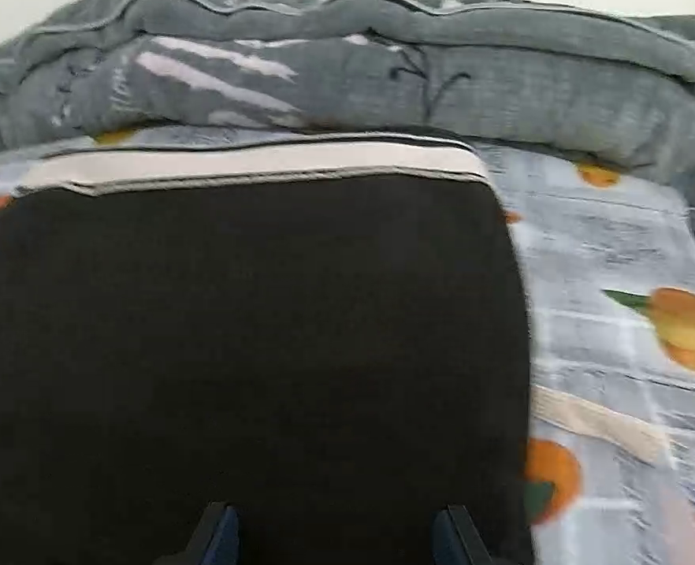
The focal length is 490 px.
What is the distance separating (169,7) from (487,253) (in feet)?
1.571

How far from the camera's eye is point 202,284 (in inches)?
6.79

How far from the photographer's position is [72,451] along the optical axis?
12.0 cm

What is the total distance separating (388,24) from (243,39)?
0.144m

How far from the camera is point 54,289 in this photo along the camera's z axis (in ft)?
0.597

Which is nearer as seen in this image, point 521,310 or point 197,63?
point 521,310

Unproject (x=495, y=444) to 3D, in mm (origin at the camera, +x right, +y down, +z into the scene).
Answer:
(40, 42, 120)

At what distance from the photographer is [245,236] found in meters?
0.194

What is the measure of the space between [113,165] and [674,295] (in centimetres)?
34.8

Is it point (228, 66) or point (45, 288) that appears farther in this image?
point (228, 66)

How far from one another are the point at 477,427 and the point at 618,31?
398 millimetres

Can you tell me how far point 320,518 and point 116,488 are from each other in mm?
57

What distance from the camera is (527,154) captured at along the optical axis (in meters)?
0.419

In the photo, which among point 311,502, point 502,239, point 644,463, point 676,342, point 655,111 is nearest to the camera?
point 311,502

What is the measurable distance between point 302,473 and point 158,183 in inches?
7.51

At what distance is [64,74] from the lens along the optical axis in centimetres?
50.8

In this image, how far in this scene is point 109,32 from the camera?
512 mm

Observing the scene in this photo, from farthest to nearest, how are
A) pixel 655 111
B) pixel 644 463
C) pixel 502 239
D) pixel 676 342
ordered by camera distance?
pixel 655 111 → pixel 676 342 → pixel 502 239 → pixel 644 463

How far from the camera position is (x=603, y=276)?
26.8cm

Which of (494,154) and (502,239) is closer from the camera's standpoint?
(502,239)

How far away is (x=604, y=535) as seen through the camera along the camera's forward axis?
11.3 cm

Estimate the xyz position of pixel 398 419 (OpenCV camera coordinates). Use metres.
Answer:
(0.014, 0.036, 0.126)

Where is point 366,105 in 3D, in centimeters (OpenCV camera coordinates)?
(1.7, -15.9, 41.5)
